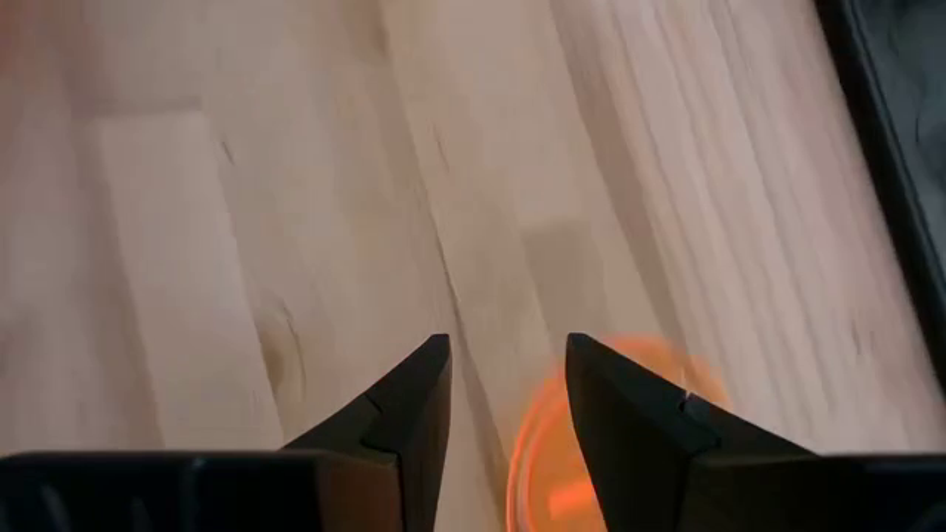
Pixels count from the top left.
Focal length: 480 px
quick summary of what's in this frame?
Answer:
A dark two-finger gripper over a light wooden surface, with a round orange item near the right finger and a black-edged object in the top right corner.
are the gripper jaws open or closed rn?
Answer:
The jaws are open, with a gap between them.
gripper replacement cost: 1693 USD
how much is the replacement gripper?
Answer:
The replacement gripper costs 1693 USD.
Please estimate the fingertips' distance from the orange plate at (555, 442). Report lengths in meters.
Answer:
0.165 m from the fingertips.
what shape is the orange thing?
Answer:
round, like a disc
